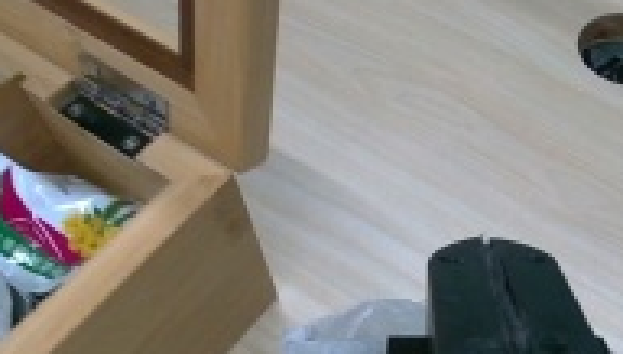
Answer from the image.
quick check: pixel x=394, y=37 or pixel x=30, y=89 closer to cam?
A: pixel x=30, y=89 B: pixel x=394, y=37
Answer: A
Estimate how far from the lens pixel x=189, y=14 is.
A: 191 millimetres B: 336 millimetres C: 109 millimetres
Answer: A
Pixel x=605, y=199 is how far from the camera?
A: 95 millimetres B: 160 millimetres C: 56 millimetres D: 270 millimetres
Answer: D
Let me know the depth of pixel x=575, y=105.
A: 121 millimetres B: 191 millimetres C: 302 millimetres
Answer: C
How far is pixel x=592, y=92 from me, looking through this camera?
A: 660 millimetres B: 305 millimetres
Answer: B
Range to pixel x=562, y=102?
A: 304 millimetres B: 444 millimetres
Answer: A
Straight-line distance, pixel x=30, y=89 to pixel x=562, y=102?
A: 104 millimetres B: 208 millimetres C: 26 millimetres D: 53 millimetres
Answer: B
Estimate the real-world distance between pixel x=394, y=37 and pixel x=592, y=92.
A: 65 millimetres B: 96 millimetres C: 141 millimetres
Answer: B
